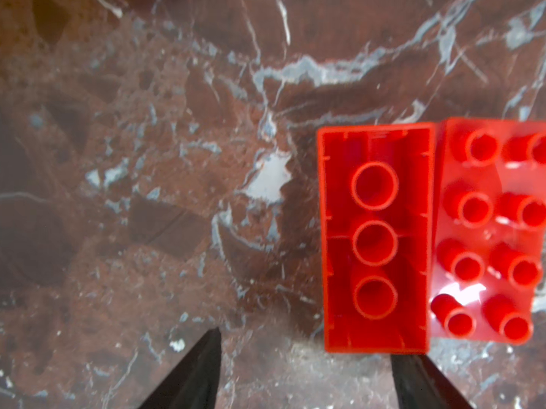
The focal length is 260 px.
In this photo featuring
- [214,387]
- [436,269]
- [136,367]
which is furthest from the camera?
[136,367]

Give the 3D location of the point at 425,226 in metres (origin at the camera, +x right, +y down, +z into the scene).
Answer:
(0.044, 0.006, 0.068)

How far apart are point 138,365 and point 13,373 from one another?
61 mm

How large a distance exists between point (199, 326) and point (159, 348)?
21mm

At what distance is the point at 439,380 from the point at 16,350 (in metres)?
0.174

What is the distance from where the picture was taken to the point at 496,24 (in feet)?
0.248

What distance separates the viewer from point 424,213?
0.068 meters

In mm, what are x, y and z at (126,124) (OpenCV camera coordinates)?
(-55, -29, 106)

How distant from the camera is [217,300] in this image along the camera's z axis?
0.360 ft

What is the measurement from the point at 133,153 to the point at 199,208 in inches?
1.26

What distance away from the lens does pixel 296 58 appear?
0.090m

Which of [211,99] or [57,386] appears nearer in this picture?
[211,99]

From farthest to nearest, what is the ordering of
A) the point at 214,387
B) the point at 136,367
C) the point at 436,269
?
the point at 136,367 > the point at 214,387 > the point at 436,269

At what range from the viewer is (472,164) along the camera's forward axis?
2.50 inches

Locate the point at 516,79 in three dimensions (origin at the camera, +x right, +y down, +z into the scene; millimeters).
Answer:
(83, -40, 77)

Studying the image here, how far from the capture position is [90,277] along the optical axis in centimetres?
11.9

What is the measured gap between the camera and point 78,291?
0.121 meters

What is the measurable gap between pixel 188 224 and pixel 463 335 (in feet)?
0.334

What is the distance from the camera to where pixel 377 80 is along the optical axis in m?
0.085

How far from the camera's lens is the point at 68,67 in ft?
0.350

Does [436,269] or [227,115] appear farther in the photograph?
[227,115]

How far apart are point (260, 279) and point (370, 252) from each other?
48 mm

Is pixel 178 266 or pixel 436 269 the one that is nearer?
pixel 436 269
